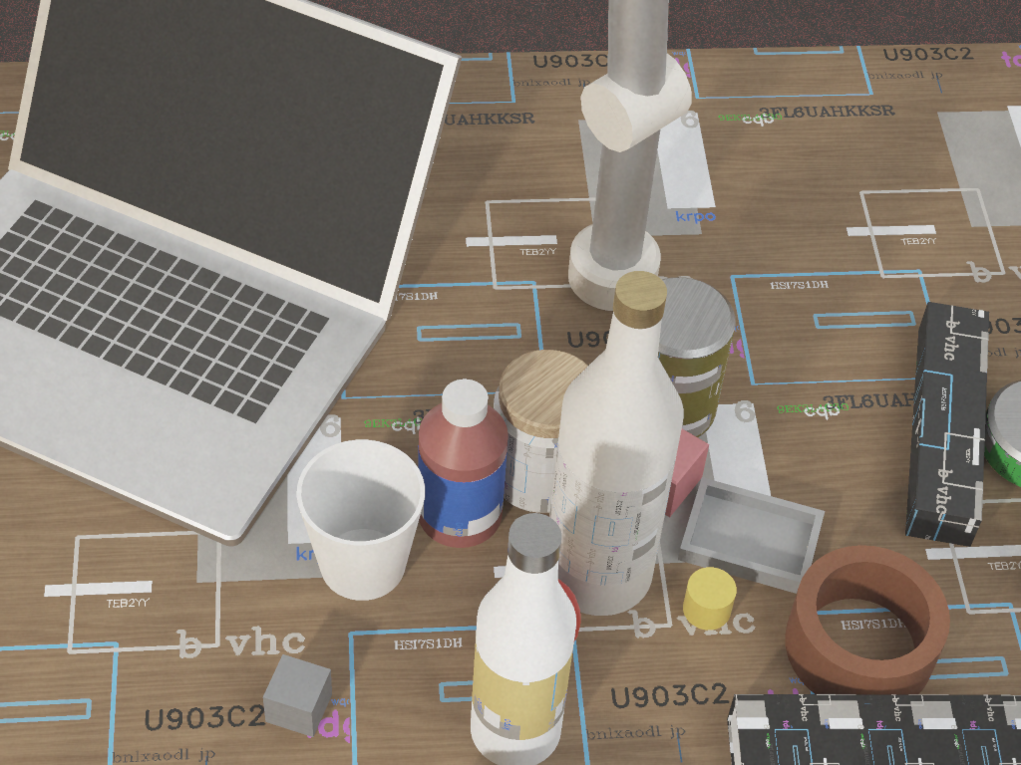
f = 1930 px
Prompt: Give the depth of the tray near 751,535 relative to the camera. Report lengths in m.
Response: It's 1.37 meters away.

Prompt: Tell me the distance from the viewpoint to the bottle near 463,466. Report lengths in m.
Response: Close to 1.28 meters.

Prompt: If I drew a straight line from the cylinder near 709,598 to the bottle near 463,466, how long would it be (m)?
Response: Looks like 0.19 meters.

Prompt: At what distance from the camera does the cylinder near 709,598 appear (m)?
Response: The camera is 1.31 meters from the cylinder near 709,598.

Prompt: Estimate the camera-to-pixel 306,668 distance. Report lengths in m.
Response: That's 1.26 meters.

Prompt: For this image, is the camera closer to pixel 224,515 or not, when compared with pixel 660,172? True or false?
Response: true

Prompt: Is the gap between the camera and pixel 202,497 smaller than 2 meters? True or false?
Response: true

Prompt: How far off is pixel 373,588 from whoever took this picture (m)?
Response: About 1.31 meters from the camera.

